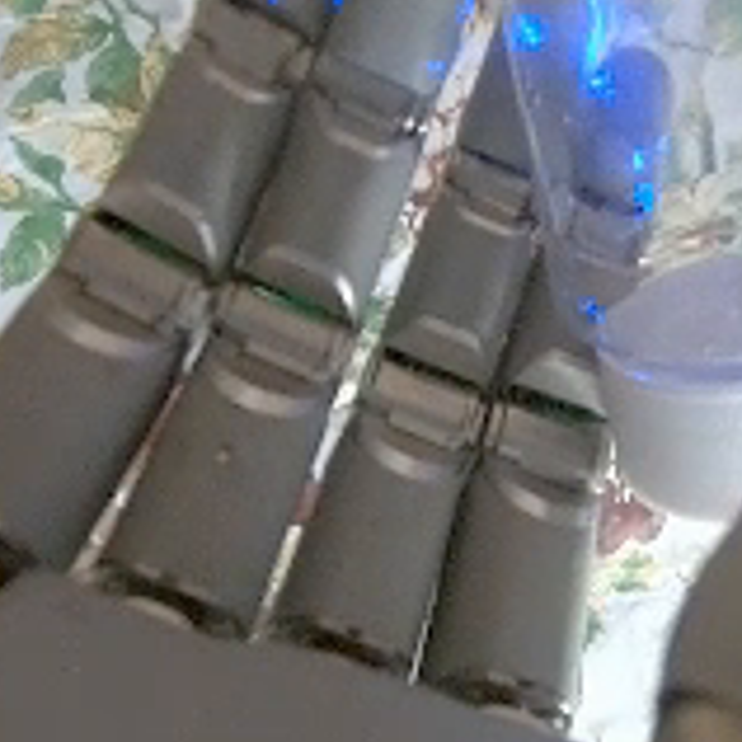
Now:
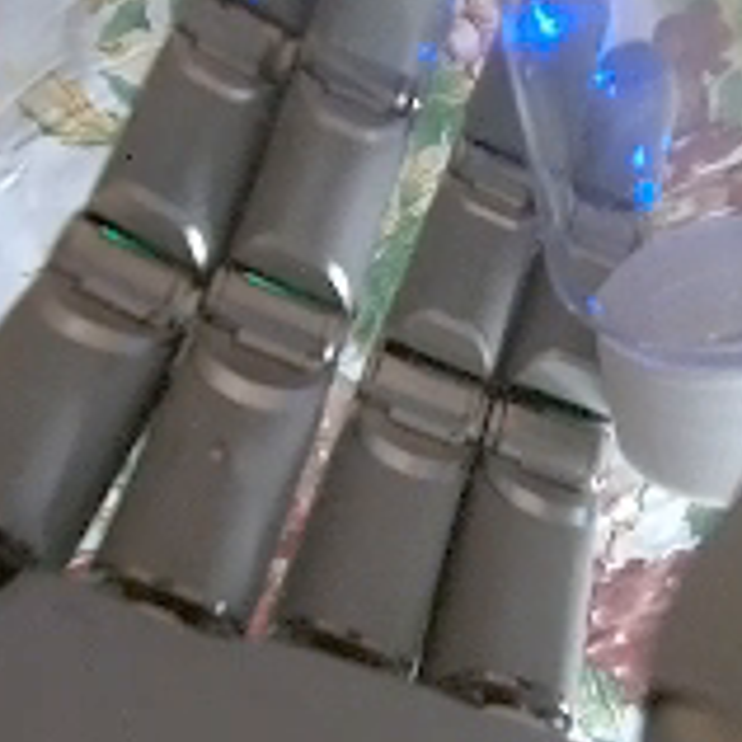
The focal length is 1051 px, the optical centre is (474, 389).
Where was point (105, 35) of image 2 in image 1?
[17, 101]
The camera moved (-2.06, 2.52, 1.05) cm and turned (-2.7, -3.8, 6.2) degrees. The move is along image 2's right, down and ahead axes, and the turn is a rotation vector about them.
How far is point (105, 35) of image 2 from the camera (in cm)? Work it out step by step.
Match in image 1: (17, 101)
Lens distortion: small, but non-square pixels can throw off triangulation
Estimated depth ≈ 45.4 cm
